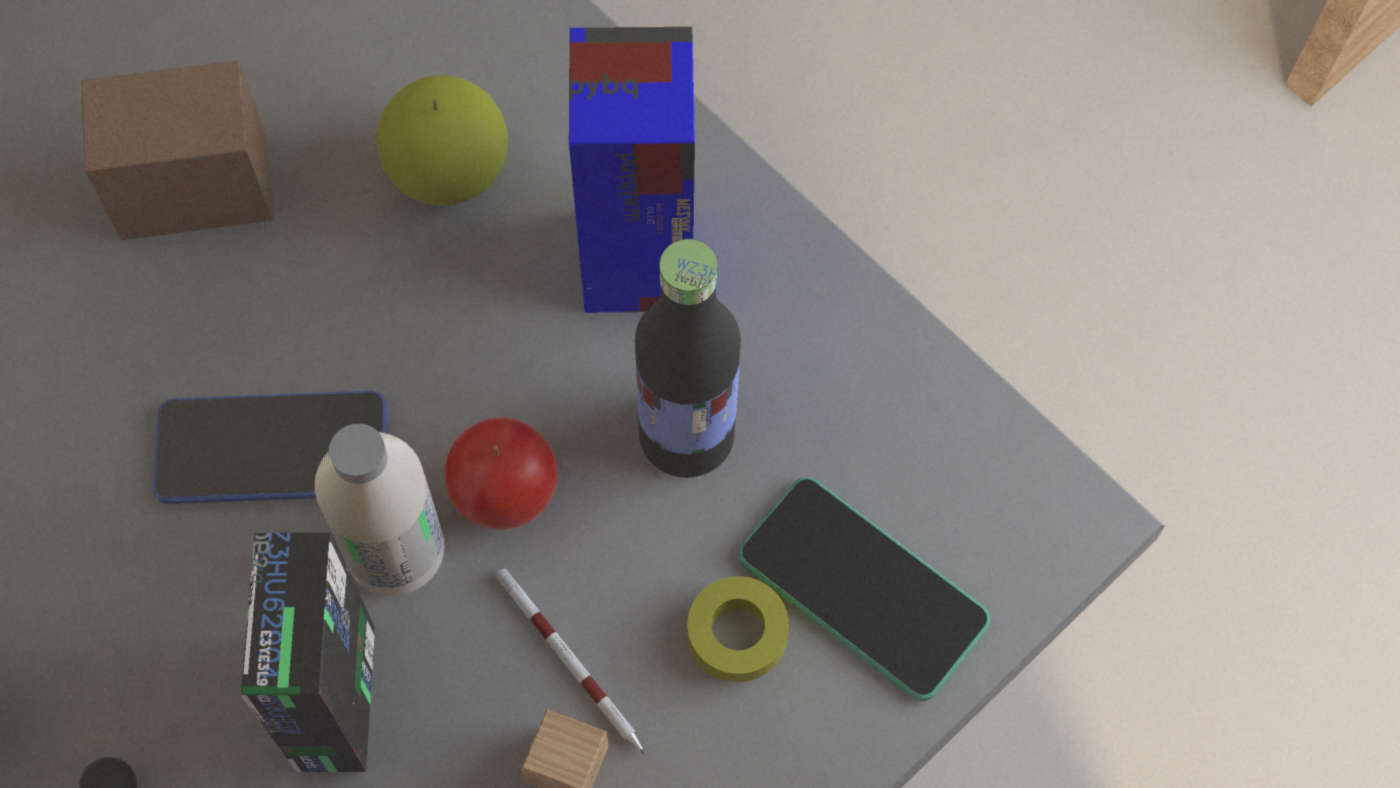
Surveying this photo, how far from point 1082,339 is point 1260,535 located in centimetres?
27.5

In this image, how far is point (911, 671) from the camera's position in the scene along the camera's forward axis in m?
1.23

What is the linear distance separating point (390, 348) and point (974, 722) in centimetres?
91.7

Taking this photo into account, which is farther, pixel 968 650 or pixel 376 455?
pixel 968 650

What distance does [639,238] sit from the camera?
123.3 cm

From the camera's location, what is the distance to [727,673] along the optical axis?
3.986ft

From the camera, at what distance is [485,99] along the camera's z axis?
1314 millimetres

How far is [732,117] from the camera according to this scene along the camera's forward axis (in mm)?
2293

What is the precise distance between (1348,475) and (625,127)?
1.24m

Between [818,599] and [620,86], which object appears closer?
[620,86]

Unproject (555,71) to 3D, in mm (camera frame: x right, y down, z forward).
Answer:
(-98, -218, 1398)

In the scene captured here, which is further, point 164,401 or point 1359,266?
point 1359,266

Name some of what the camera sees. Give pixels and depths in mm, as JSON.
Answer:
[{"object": "box", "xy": [630, 158], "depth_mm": 1146}]

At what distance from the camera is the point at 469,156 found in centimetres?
129.8

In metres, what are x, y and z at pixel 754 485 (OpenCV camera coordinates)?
(0.034, 0.057, 1.280)

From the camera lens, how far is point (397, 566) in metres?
1.20

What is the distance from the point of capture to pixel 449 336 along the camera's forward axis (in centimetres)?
131.8

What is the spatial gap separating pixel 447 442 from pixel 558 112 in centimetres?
24.7
